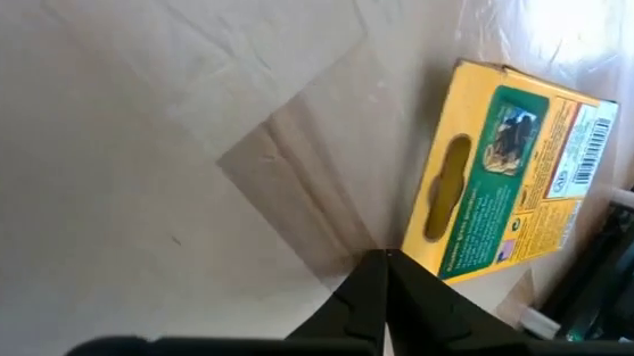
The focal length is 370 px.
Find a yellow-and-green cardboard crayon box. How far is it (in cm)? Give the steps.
Location: (523, 132)
Opposite edges: (473, 277), (539, 79)
Size in the image = √((539 - 473)² + (277 - 79)²) = 209 px
Real size ≈ 7.1 cm
Distance = focal length × real size / size in the image = 370 × 7.1 / 209 = 12.6 cm
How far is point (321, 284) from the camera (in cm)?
10.4
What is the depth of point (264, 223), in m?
0.085
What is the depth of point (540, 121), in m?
0.122
